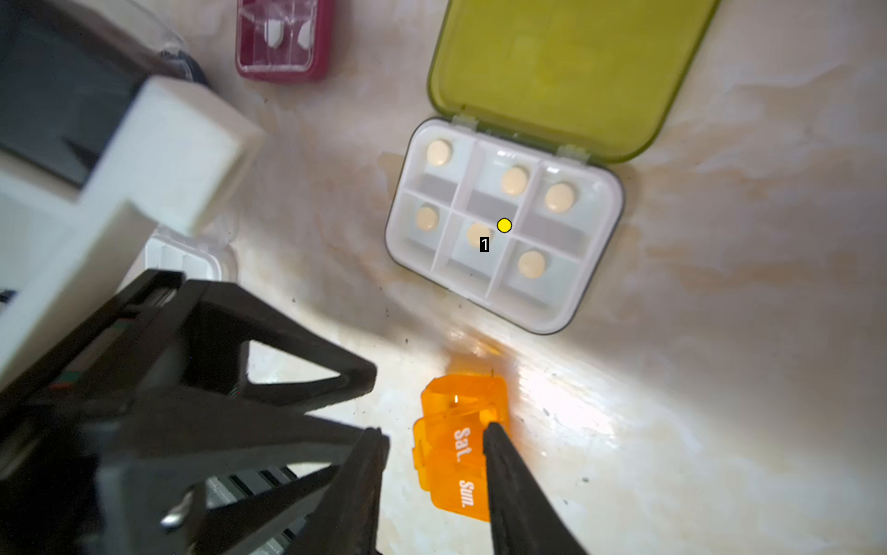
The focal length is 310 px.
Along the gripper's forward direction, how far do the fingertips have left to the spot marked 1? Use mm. 77 mm
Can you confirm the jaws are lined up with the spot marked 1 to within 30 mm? no
